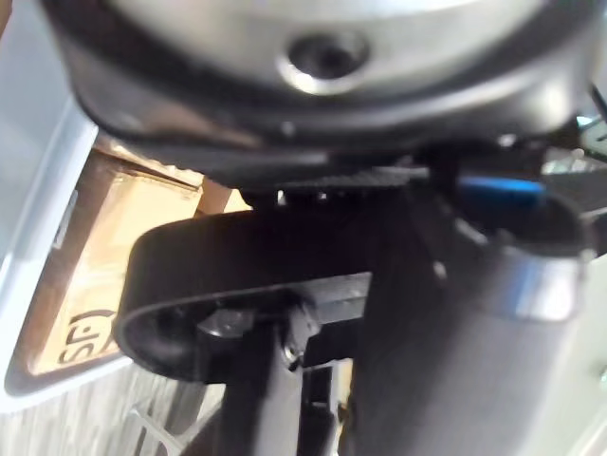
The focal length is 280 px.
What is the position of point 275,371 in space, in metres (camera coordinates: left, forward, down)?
(0.012, 0.085, 0.039)

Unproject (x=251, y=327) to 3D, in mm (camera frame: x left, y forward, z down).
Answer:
(21, 94, 28)

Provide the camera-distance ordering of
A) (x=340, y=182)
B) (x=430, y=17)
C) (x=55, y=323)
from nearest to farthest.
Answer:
(x=430, y=17), (x=340, y=182), (x=55, y=323)

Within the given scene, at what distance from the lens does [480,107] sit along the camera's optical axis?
0.05 metres

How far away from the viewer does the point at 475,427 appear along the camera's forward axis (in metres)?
0.05

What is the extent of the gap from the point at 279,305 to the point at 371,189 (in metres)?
0.05

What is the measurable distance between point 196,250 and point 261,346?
0.115ft

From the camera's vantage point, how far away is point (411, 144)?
0.05m

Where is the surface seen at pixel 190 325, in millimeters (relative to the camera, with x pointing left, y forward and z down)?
(45, 101, 29)

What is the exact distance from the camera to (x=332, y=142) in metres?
0.05

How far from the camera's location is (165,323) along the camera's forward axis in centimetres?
9.6

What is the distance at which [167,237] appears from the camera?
0.277 feet

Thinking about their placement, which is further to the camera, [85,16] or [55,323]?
[55,323]

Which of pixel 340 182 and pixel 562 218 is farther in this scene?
pixel 340 182

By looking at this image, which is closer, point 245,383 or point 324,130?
point 324,130

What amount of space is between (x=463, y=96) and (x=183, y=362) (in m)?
0.12

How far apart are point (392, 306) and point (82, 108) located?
2.73 inches

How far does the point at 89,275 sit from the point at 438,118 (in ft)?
1.33

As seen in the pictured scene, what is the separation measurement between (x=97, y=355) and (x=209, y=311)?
1.346ft

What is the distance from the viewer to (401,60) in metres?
0.04

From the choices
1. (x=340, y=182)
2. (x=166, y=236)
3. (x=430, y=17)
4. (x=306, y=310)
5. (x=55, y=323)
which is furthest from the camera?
(x=55, y=323)

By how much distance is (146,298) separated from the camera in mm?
77

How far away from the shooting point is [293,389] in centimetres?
9.3
